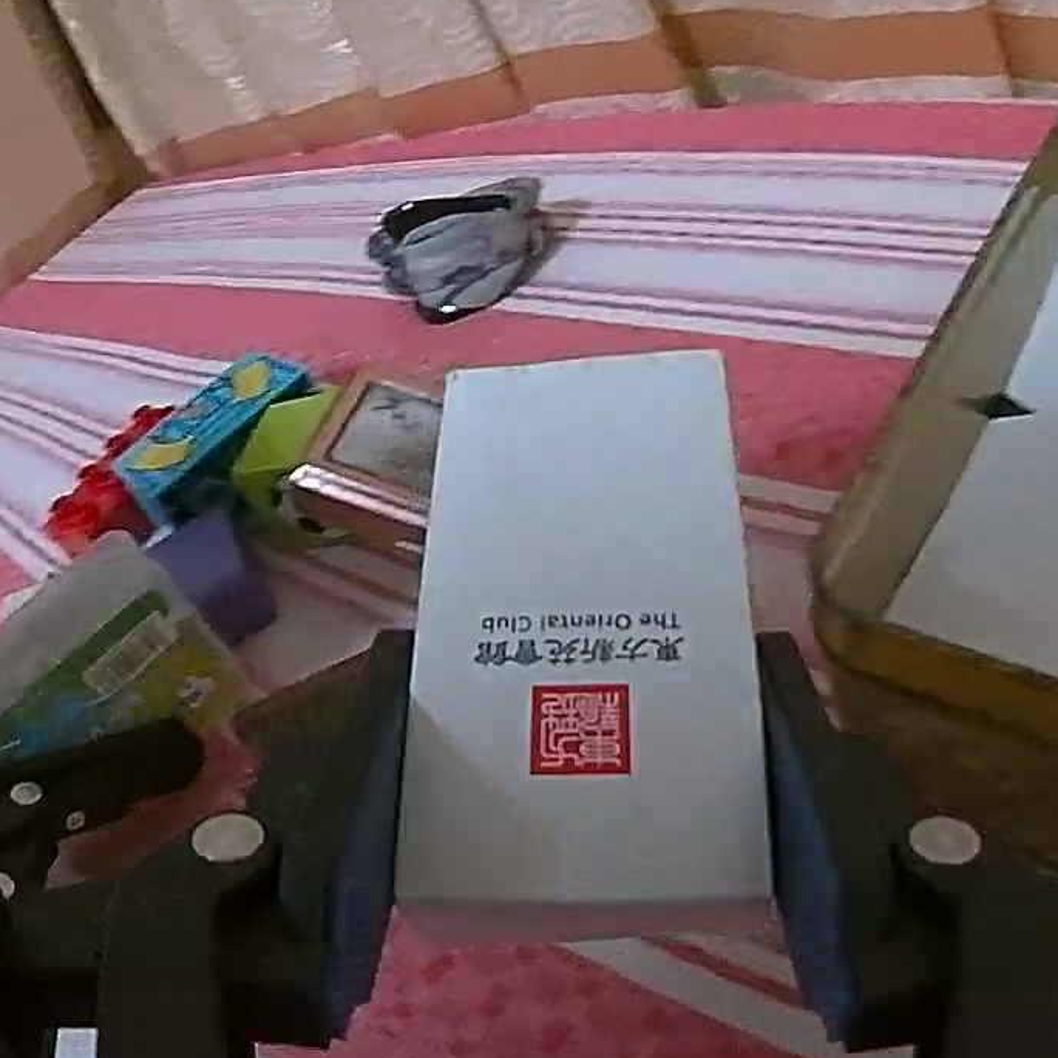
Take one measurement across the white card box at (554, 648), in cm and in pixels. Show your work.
True size: about 4.0 cm
Opposite edges: (412, 657), (754, 637)
Size in the image = sqrt((754 - 412)^2 + (657 - 637)^2) = 343 px
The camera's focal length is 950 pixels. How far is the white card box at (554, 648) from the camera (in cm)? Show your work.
Distance from the camera = focal length * true size / size in the image = 950 * 4.0 / 343 = 11.1 cm
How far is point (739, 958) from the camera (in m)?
0.141
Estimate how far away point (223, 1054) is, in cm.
5.3
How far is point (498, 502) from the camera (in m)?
0.121
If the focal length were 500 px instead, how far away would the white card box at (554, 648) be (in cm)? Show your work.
Distance from the camera = focal length * true size / size in the image = 500 * 4.0 / 343 = 5.8 cm
